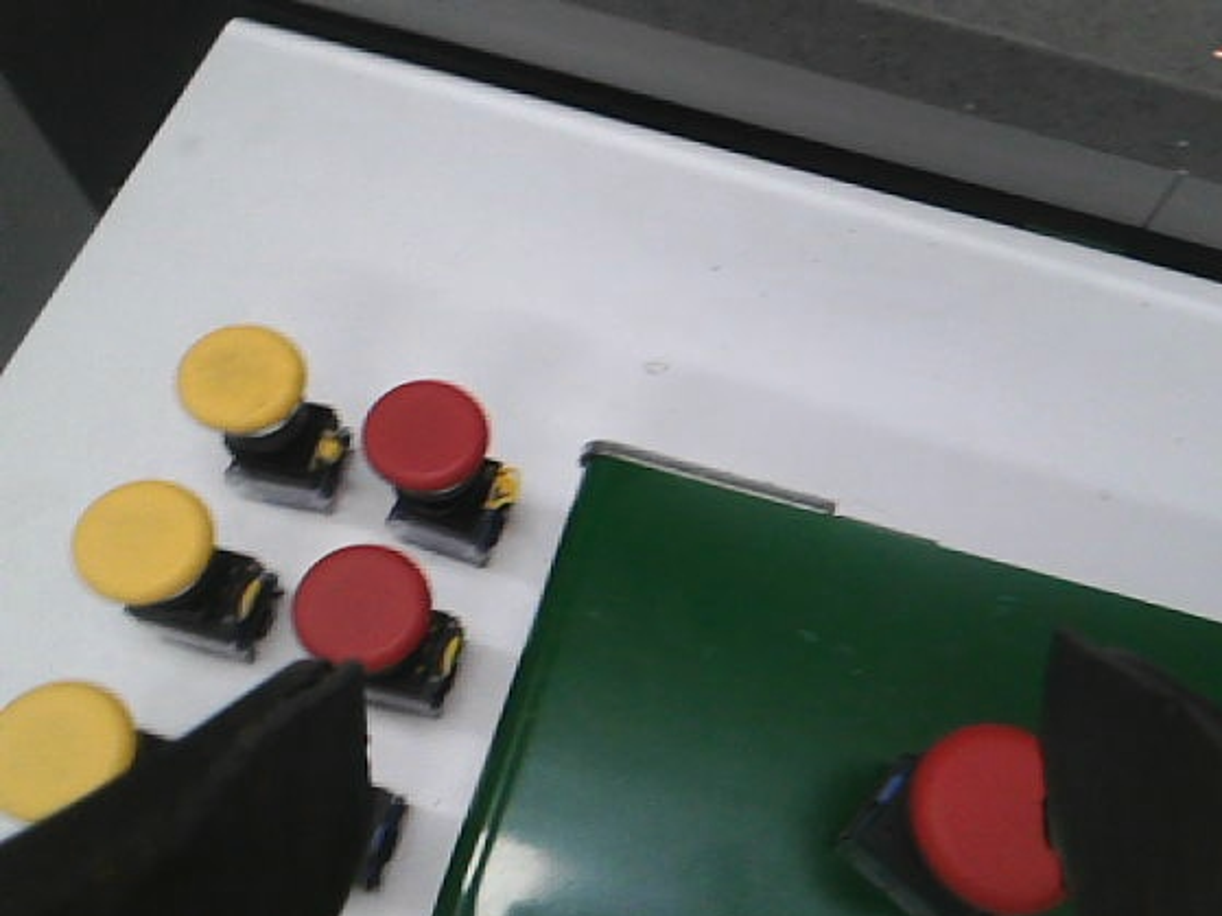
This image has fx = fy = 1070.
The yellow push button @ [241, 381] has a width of 3.6 cm.
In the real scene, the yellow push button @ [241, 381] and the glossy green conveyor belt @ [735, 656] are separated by 16.9 cm, point to point.
